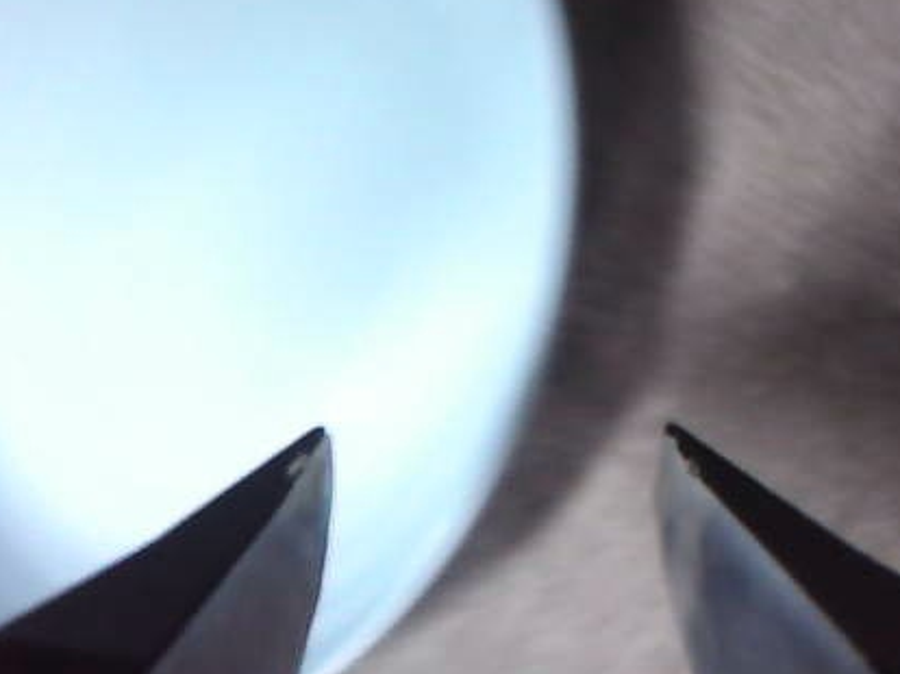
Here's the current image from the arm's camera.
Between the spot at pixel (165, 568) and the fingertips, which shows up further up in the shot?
the fingertips
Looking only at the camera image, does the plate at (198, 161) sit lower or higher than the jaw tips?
higher
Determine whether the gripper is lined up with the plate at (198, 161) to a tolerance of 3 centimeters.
no
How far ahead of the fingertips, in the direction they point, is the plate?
approximately 9.1 centimeters
